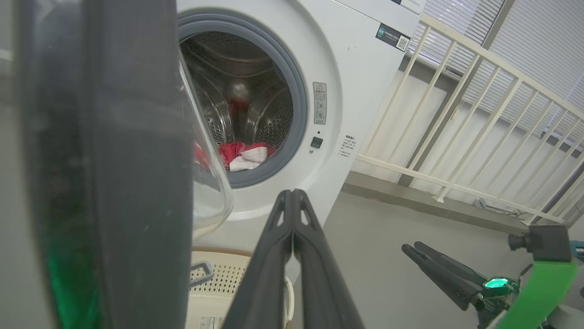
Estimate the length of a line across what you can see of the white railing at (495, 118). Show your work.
Real span ≈ 81.5 cm
Opposite edges: (458, 190), (520, 72)
Span in the image = √((520 - 458)² + (190 - 72)²) = 133 px
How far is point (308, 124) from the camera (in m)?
0.450
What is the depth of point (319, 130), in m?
0.458
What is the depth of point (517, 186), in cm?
160.0
